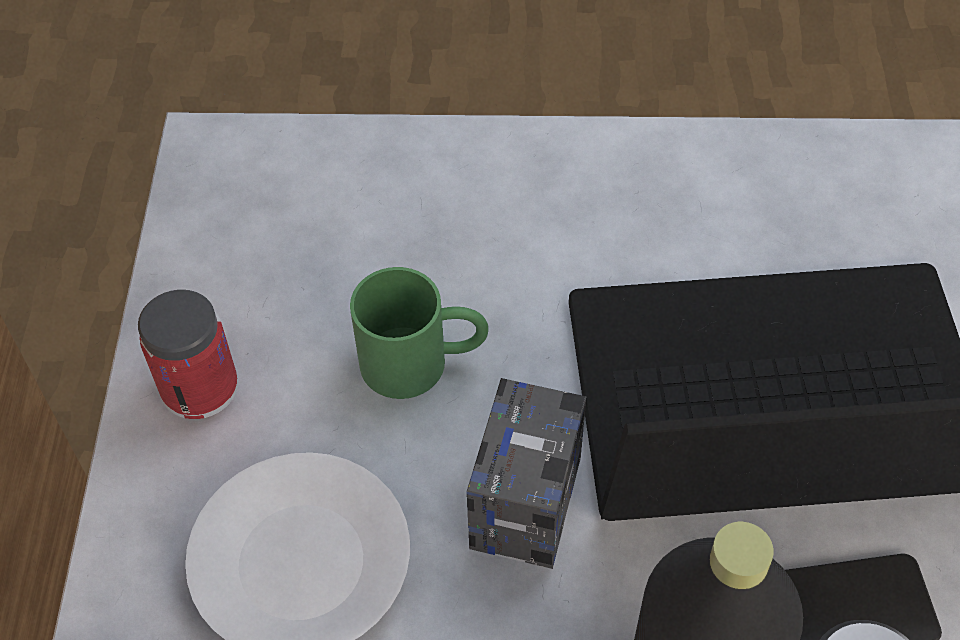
1. What is the depth value of the jar @ 187,354?
A. 101.3 cm B. 402.1 cm C. 201.8 cm D. 801.4 cm
A
2. Depth estimate for pixel 657,557, please.
A. 17.5 cm B. 31.5 cm C. 56.5 cm D. 101.4 cm
D
3. Distance of the box @ 525,472 from the lens?
A. 32.7 cm B. 55.7 cm C. 161.8 cm D. 94.9 cm
D
4. Work out how far the laptop @ 769,369 is from the camera's viewpoint.
A. 109.3 cm B. 53.5 cm C. 223.4 cm
A
